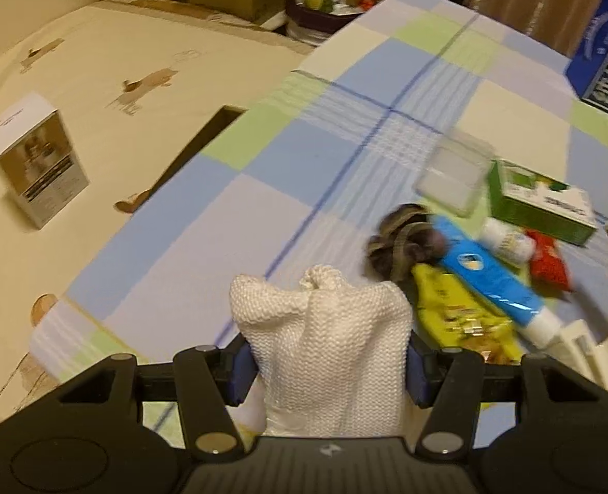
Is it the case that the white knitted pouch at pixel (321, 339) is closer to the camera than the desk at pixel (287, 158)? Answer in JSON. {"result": true}
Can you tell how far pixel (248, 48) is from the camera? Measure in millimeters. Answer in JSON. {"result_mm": 954}
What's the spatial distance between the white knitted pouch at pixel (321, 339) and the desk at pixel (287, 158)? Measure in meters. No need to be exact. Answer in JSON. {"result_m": 0.25}
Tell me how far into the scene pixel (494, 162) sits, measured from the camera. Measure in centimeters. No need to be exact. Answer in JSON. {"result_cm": 34}
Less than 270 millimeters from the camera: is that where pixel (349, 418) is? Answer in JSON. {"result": true}
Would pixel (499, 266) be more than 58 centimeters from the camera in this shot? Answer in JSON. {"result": false}
